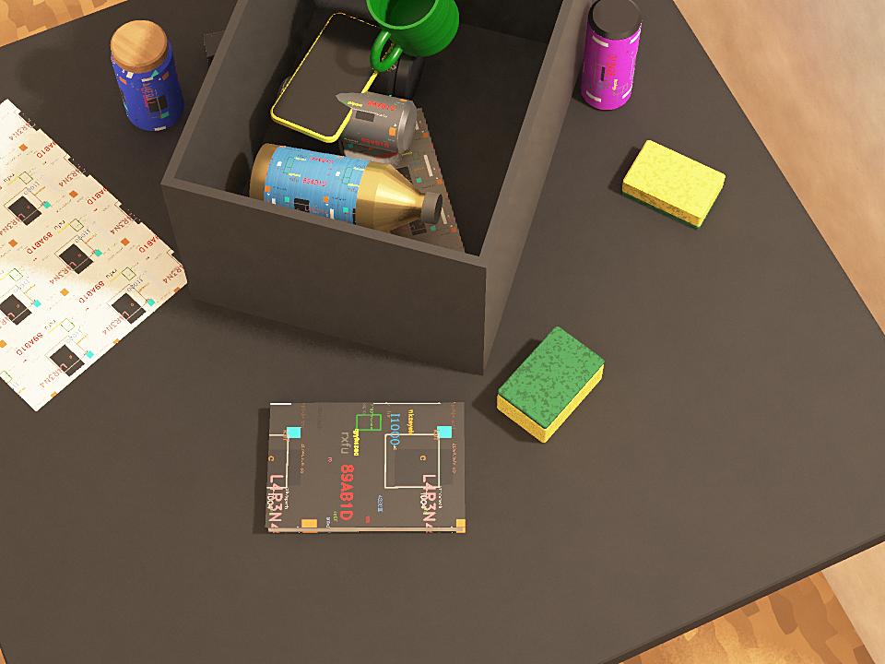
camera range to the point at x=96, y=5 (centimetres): 296
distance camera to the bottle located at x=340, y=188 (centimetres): 178
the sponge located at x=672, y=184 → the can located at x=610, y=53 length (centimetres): 15
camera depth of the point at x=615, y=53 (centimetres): 185
